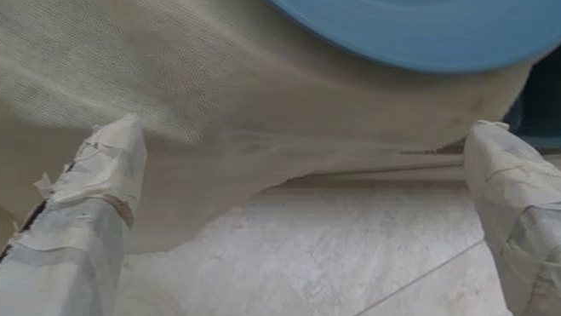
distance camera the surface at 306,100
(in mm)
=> Roughly 198 mm from the viewpoint.
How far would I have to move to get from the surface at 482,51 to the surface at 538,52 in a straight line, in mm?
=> It comes to 21 mm.
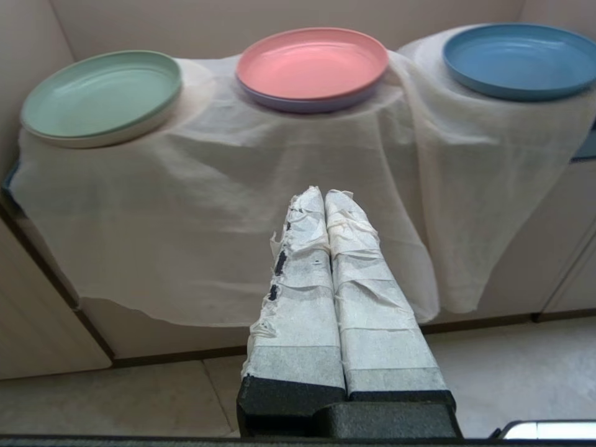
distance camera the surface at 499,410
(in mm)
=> Roughly 702 mm from the viewpoint.
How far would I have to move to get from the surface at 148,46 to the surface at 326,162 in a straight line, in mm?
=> It comes to 454 mm.
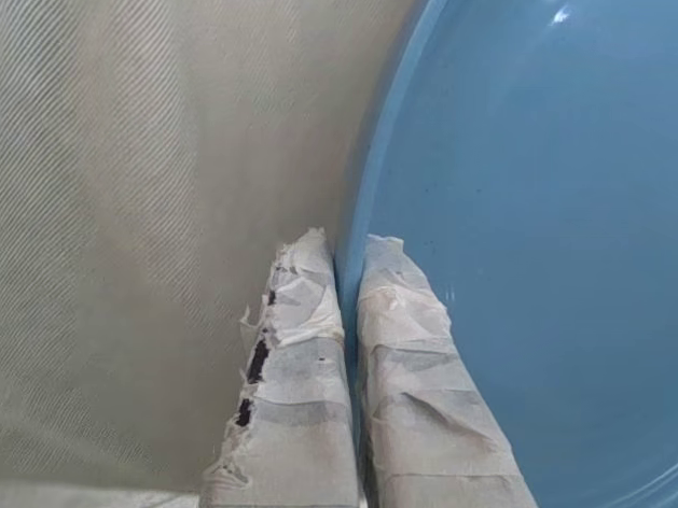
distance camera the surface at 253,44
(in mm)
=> Roughly 131 mm from the viewpoint.
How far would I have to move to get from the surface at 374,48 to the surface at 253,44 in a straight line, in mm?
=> It comes to 30 mm.
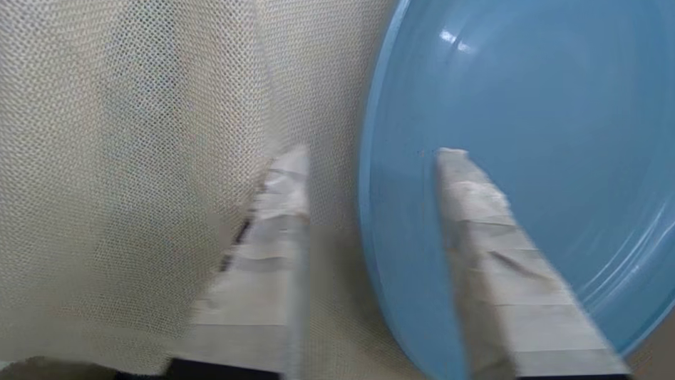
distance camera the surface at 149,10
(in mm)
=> Roughly 87 mm from the viewpoint.
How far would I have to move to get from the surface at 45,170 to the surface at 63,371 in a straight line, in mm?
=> It comes to 616 mm.
